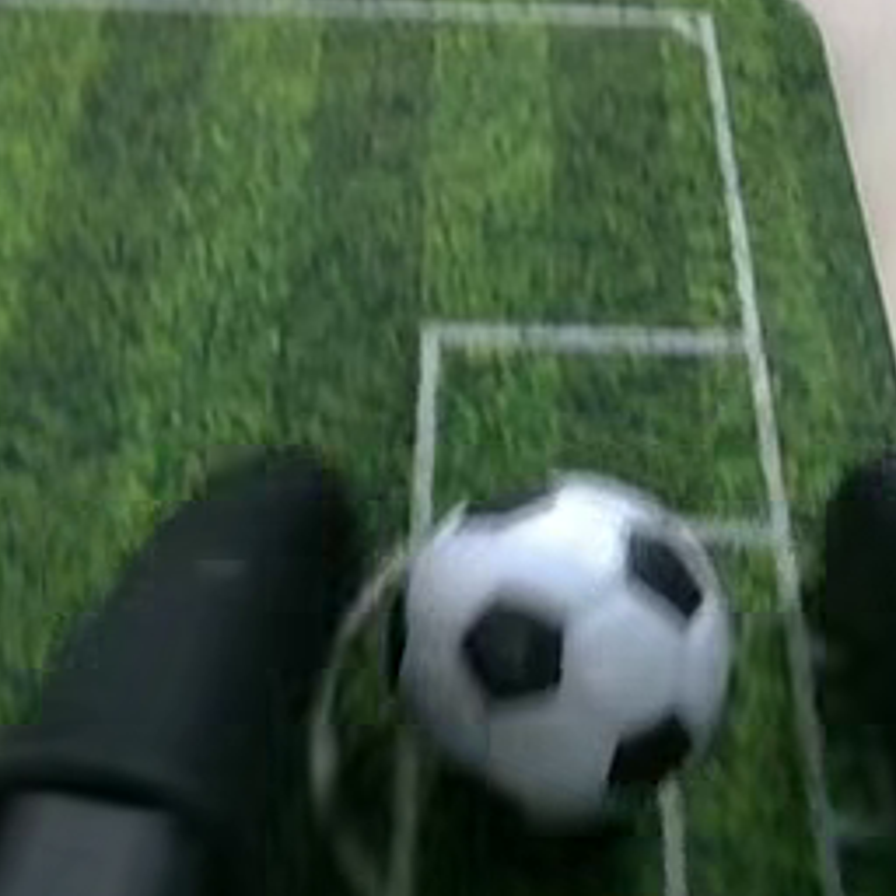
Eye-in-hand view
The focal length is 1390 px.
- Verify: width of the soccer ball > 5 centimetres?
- No.
